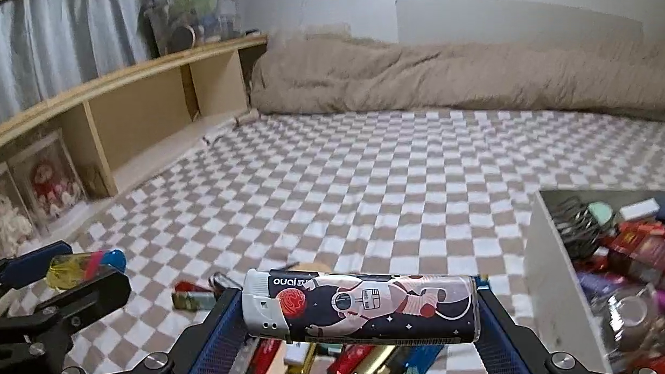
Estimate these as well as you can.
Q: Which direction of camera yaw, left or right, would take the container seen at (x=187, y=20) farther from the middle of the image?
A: right
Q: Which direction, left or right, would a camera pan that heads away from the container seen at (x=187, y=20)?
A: right
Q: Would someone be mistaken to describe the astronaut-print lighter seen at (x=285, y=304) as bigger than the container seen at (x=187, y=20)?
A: yes
